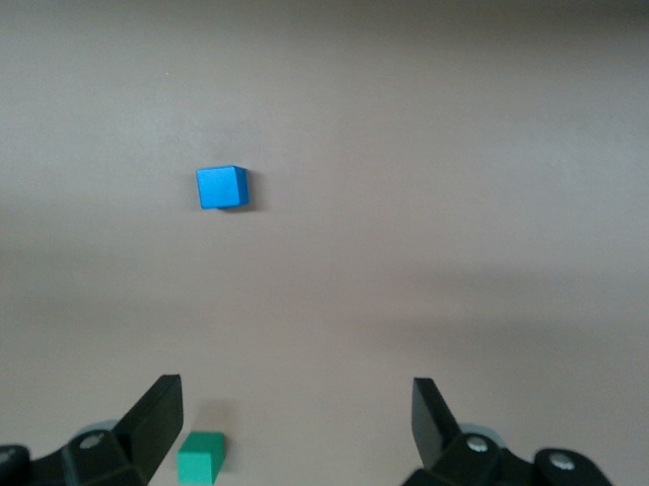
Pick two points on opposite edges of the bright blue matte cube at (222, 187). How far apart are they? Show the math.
Physical span ≈ 4.9 cm
Edge pixels: (220, 167), (225, 208)
Span in the image = √((225 − 220)² + (208 − 167)²) = 41 px
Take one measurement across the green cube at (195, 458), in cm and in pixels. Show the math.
Physical span ≈ 6.5 cm
Edge pixels: (177, 458), (224, 458)
Span in the image = 224 − 177 = 47 px
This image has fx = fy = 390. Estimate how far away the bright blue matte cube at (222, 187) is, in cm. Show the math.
Depth = focal length × physical span ÷ span in the image = 390 × 4.9 ÷ 41 = 46.6 cm
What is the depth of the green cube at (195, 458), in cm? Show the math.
Depth = focal length × physical span ÷ span in the image = 390 × 6.5 ÷ 47 = 53.9 cm
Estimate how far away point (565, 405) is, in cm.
54.8
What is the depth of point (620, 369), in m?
0.538
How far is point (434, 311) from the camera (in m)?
0.537
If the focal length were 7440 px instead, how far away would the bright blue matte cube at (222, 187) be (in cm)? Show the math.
Depth = focal length × physical span ÷ span in the image = 7440 × 4.9 ÷ 41 = 889.2 cm
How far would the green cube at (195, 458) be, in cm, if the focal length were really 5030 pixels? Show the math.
Depth = focal length × physical span ÷ span in the image = 5030 × 6.5 ÷ 47 = 695.6 cm
